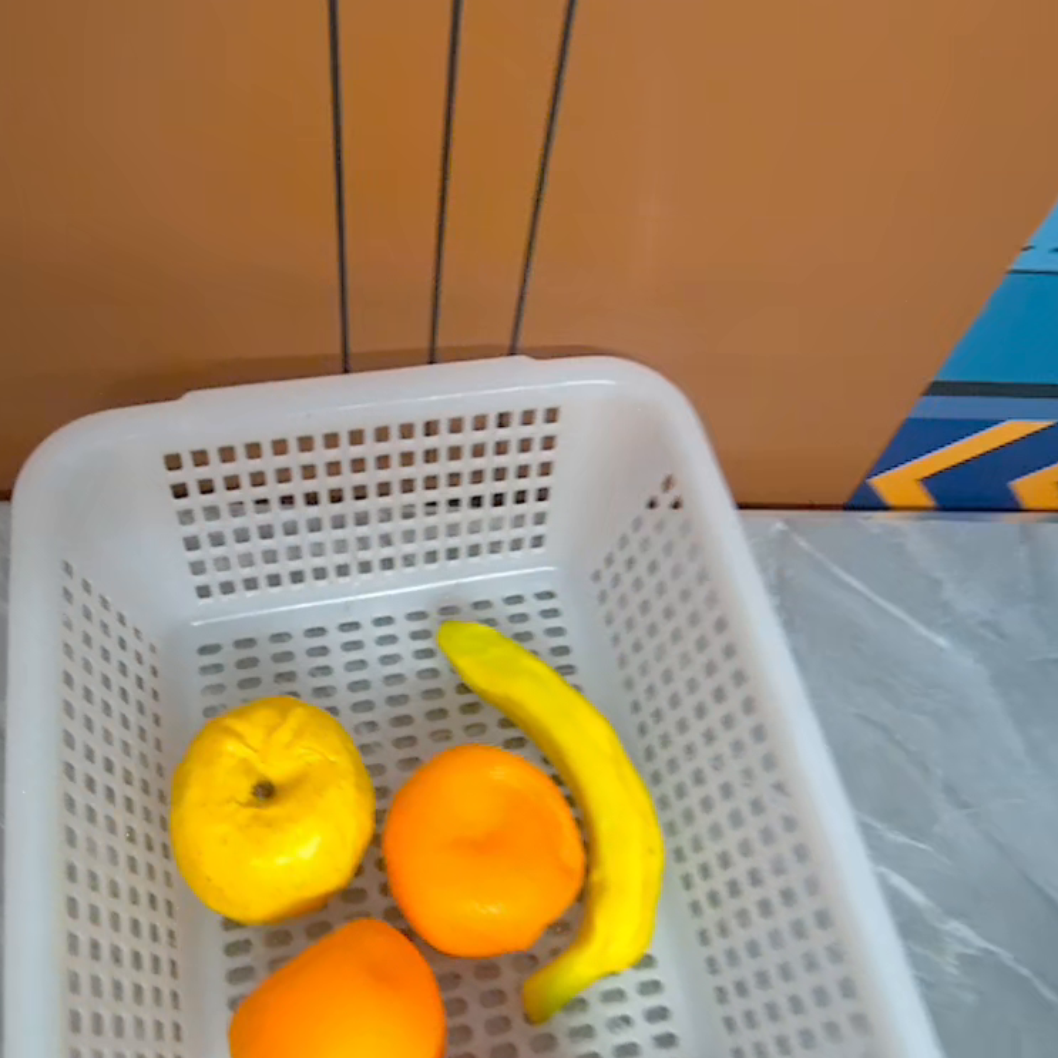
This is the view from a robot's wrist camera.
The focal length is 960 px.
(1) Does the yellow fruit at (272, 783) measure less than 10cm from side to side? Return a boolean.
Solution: true
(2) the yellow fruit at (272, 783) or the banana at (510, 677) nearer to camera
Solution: The yellow fruit is closest.
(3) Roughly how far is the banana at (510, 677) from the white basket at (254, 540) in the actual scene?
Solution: Estimated: 12cm.
